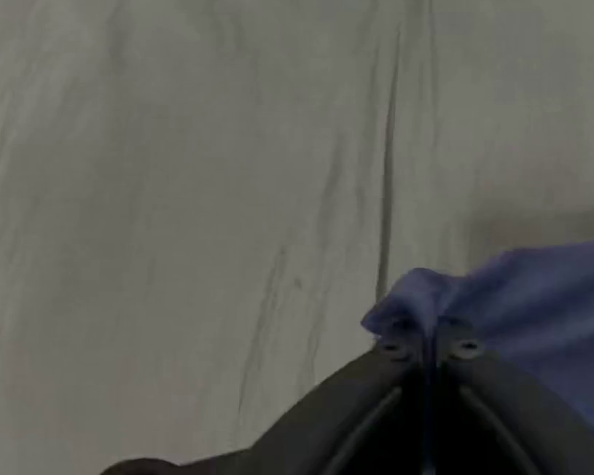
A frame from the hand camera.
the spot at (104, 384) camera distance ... 7 in
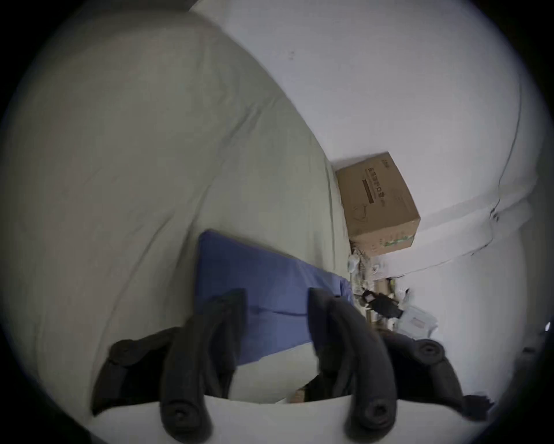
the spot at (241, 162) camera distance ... 10 in
